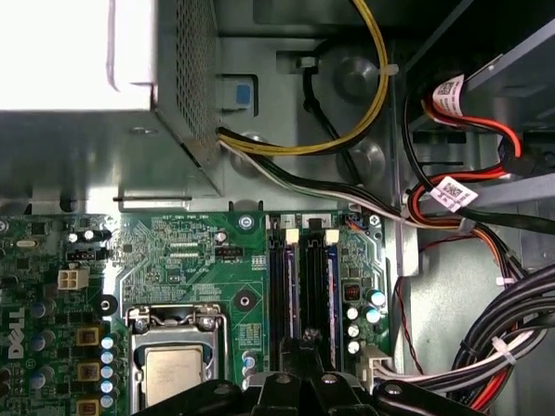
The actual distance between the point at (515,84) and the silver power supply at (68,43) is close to 16.5 cm.
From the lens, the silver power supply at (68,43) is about 6.6 cm away.
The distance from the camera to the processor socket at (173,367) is 19.2 cm.
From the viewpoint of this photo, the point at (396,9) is 19.6 cm away.
